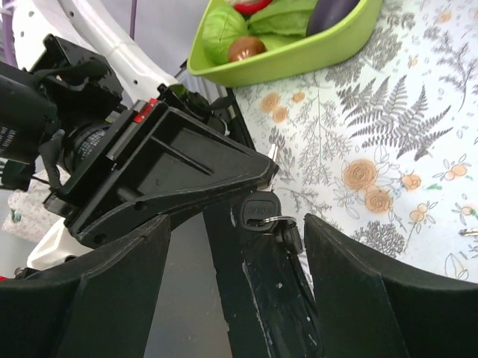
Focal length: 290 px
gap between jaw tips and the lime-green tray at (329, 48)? My estimate: 33.9 centimetres.
